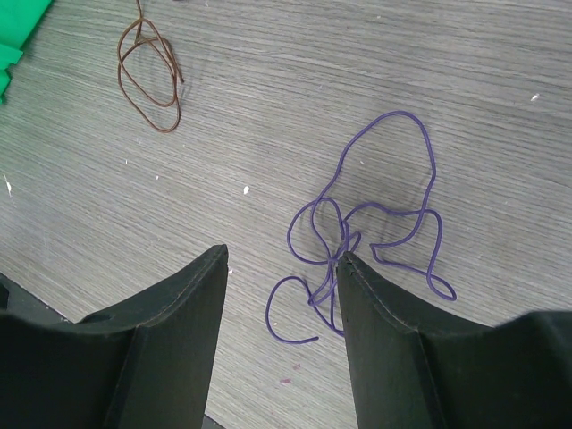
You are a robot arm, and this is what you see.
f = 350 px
Pixel x=341, y=191 vs pixel x=135, y=367: how much deeper into the scene is the first, in cm? Say it as you would aloud.
Sixteen centimetres.
depth from camera for pixel x=508, y=120
[cm] Say it as you would aloud.
Eighteen centimetres.
Verify: pixel x=537, y=53 has smaller depth from the camera than pixel x=17, y=255. True or false?
True.
Find the depth of pixel x=43, y=308. [cm] Say it as you would aloud.
Thirty-five centimetres.
Along the viewing direction, how far away is pixel x=347, y=63, in cm? Say it as you would aloud.
Twenty-one centimetres.
